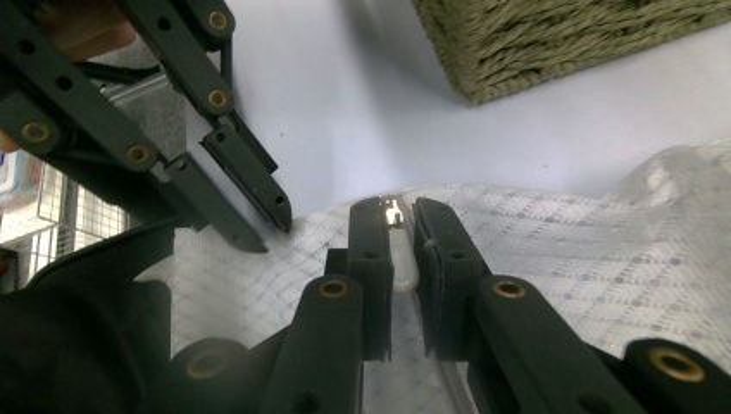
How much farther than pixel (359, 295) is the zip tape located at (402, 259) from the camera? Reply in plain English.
The depth gap between pixel (359, 295) and the farther zip tape located at (402, 259) is 0.023 metres.

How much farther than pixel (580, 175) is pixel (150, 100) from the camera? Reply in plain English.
The depth gap between pixel (580, 175) and the farther pixel (150, 100) is 1.042 metres.

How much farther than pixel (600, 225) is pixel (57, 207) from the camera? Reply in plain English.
The depth gap between pixel (600, 225) and the farther pixel (57, 207) is 0.695 metres.

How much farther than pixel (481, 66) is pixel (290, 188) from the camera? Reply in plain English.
The depth gap between pixel (481, 66) and the farther pixel (290, 188) is 0.022 metres.

